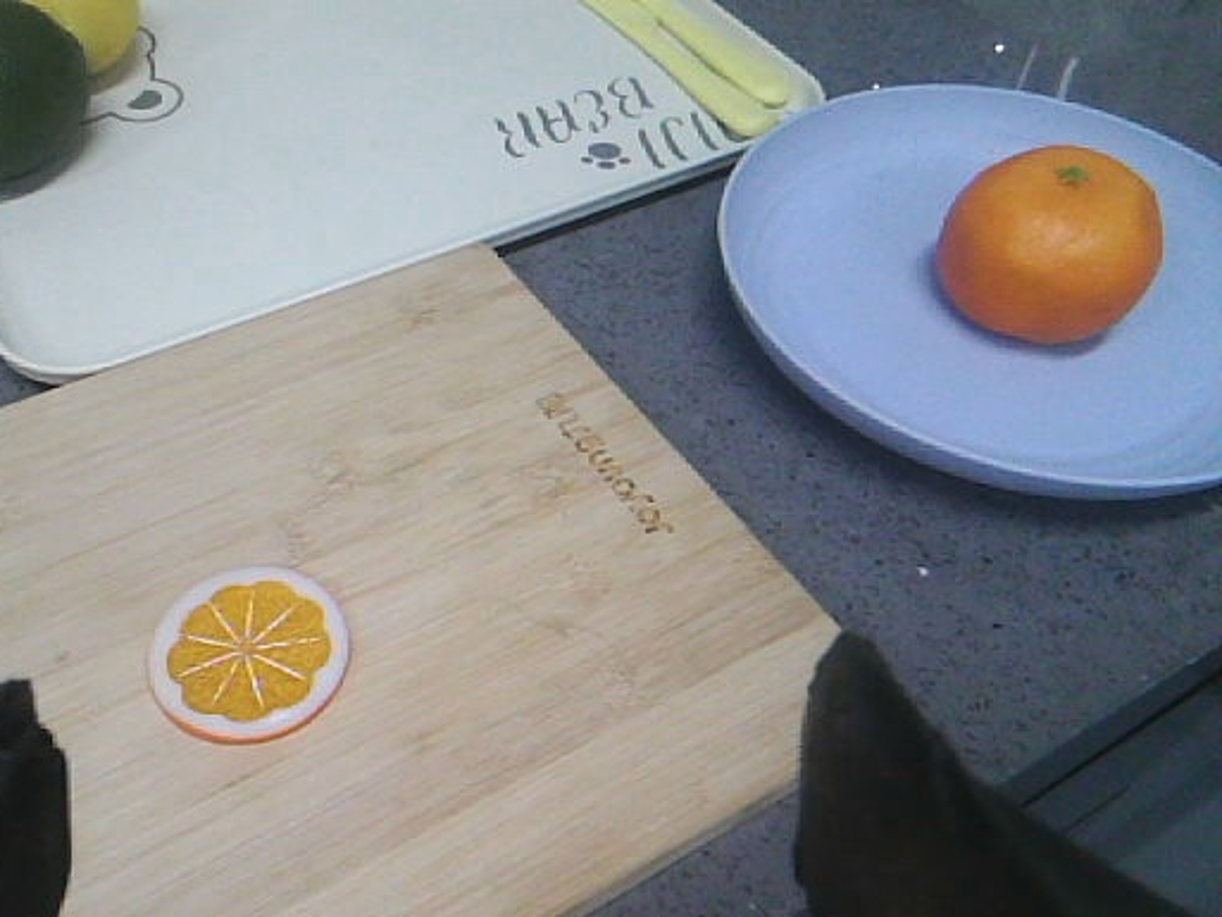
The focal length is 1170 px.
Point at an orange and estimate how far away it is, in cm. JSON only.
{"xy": [1049, 248], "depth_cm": 40.5}
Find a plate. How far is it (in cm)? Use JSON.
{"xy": [837, 201], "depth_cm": 48.8}
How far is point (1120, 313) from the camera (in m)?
0.417
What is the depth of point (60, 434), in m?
0.392
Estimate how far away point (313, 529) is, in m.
0.369
